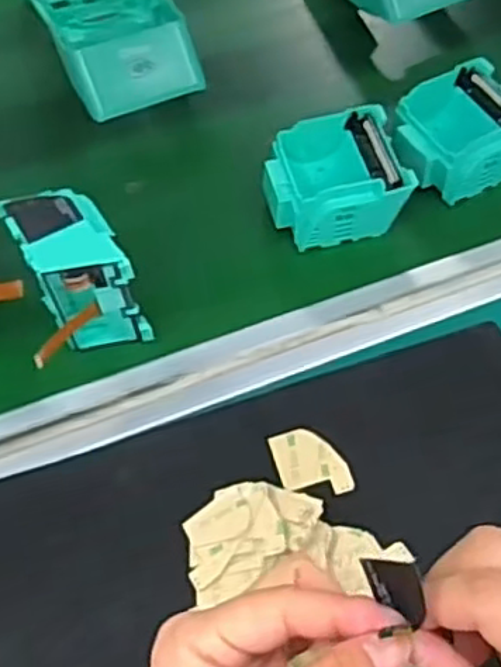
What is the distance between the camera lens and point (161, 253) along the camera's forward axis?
0.491 meters

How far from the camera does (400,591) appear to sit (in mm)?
257

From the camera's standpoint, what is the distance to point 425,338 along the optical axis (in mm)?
424

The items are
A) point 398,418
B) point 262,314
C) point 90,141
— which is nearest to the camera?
point 398,418

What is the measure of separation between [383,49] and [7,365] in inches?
13.67

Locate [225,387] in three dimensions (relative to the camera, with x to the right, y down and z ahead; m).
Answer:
(-0.012, 0.028, 0.425)

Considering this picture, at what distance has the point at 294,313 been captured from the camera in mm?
458

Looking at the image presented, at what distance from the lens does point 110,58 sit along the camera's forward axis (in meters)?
0.517

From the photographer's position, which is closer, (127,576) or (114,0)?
(127,576)

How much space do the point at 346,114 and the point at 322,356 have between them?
0.163 meters

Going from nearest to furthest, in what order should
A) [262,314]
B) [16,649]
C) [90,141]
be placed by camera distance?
[16,649] < [262,314] < [90,141]

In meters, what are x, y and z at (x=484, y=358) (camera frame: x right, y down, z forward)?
(0.123, 0.013, 0.414)

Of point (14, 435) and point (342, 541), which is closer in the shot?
point (342, 541)

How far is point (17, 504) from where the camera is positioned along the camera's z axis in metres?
0.392

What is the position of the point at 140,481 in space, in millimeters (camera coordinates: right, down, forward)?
(-51, 69, 394)

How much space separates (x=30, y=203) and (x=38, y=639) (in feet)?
0.666

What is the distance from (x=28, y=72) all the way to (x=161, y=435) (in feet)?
1.034

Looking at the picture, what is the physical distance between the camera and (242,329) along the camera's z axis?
0.457 metres

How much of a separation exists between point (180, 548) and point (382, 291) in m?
0.180

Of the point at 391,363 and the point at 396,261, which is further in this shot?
the point at 396,261

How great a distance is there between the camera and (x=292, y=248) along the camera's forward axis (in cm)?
48.4

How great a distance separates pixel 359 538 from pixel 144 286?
0.643 ft

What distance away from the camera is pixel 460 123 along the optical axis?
50.4 centimetres
